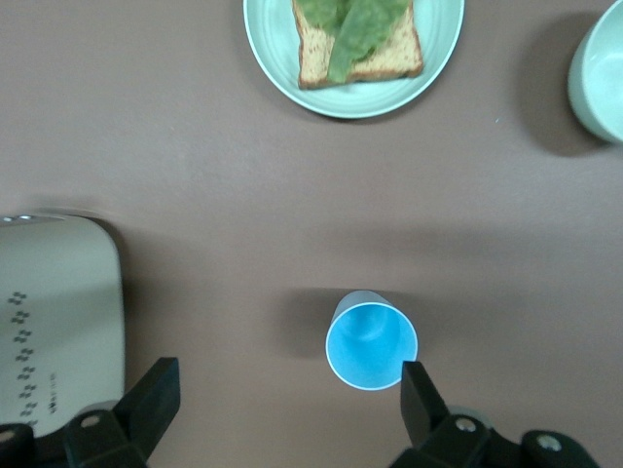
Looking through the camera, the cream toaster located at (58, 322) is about 291 millimeters away.
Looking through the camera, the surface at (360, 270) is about 393 millimeters away.
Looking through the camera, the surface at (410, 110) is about 373 millimeters away.
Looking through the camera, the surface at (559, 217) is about 380 millimeters away.
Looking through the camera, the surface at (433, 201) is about 382 millimeters away.
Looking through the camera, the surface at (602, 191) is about 376 millimeters away.
